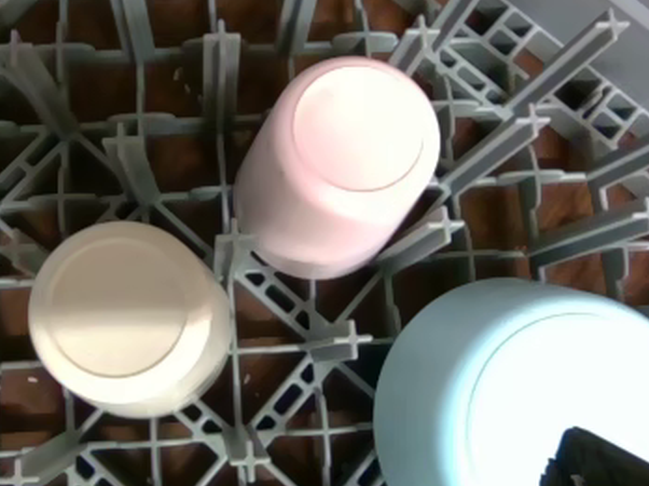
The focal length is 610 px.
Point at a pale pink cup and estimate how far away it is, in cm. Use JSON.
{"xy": [342, 159], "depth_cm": 20.1}
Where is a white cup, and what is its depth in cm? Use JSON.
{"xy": [129, 324], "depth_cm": 18.7}
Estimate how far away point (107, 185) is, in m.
0.298
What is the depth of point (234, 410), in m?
0.280
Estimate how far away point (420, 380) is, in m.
0.218
